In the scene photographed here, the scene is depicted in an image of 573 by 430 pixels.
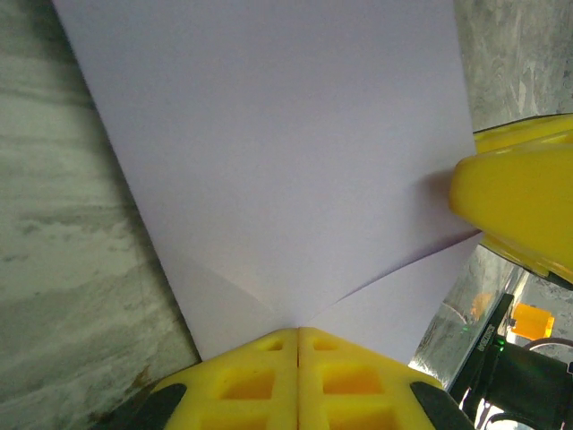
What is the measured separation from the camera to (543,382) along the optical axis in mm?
298

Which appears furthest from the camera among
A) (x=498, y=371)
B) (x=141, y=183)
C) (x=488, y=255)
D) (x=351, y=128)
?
(x=498, y=371)

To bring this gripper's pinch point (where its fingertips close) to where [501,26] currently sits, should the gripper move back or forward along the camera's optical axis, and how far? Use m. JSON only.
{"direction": "forward", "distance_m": 0.100}

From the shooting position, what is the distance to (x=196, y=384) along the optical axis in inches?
2.50

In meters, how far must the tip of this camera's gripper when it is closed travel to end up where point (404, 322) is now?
0.050

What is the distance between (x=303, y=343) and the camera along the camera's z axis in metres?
0.079

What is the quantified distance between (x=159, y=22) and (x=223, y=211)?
0.034 m

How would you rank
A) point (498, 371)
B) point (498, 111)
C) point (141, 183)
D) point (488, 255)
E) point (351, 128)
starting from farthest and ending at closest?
point (498, 371)
point (488, 255)
point (498, 111)
point (351, 128)
point (141, 183)

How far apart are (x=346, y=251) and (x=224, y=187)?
0.147ft

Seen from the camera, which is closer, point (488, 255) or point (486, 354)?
point (488, 255)

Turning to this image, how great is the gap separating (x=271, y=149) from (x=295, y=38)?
0.024 metres

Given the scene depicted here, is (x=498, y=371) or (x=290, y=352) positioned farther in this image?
(x=498, y=371)

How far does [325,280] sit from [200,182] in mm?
47

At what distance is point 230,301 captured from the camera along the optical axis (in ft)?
0.247

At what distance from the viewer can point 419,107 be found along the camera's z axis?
11.0 cm

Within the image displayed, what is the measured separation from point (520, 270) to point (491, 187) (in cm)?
47.7

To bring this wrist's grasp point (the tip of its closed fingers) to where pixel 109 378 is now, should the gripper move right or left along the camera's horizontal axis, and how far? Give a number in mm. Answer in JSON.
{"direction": "left", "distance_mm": 32}

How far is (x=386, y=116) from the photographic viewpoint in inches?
3.94

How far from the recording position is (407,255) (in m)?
0.118

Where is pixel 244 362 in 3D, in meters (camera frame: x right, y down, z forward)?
(-0.009, 0.030, 0.072)

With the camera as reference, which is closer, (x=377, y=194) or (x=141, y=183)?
(x=141, y=183)

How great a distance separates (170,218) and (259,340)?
3.7cm

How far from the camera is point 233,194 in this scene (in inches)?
2.79

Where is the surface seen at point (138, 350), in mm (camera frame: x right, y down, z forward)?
(-27, 24, 63)

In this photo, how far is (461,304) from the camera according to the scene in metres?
0.247

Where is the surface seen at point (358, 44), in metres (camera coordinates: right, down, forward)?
(0.017, -0.043, 0.087)

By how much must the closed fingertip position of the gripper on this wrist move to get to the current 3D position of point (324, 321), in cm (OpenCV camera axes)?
(0.8, -0.5, 0.6)
